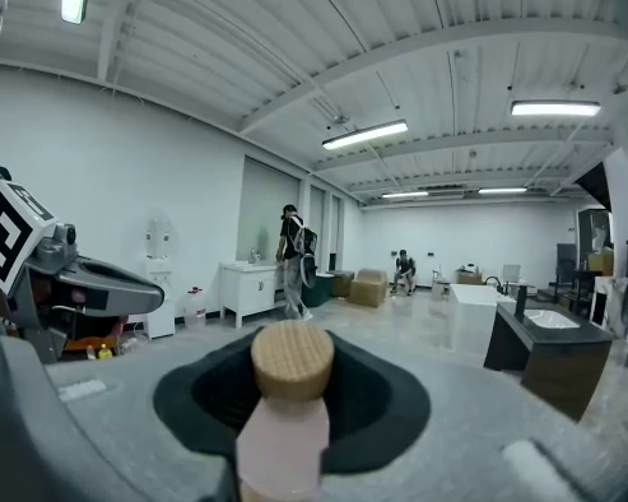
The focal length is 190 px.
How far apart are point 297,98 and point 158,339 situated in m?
3.097

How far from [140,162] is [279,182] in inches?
98.22

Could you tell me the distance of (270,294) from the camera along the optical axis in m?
2.774

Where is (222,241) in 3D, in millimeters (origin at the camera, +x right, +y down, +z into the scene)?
(-1318, -124, 2561)

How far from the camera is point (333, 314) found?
3.349 meters

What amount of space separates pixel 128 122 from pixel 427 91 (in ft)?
11.679

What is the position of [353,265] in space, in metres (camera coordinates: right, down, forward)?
(1.245, 0.465, 6.033)

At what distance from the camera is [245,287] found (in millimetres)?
2394

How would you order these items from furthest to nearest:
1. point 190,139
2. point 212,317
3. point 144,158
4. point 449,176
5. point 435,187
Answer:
point 435,187
point 449,176
point 212,317
point 190,139
point 144,158

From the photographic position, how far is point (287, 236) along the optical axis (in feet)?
8.762

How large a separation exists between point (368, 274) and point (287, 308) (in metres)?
2.235

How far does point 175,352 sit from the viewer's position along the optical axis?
1.508 m

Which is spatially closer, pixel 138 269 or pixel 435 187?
pixel 138 269

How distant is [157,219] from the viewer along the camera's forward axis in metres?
1.645

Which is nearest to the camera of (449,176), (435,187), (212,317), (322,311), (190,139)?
(190,139)

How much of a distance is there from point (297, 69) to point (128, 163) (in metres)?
2.120

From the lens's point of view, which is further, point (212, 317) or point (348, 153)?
point (348, 153)

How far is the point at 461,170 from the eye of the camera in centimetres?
365.1

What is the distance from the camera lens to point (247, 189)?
9.779ft

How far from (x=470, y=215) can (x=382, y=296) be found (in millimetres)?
3461

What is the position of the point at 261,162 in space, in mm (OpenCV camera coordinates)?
(-914, -1577, 3097)

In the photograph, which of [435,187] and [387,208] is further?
[387,208]

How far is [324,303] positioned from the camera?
153.86 inches
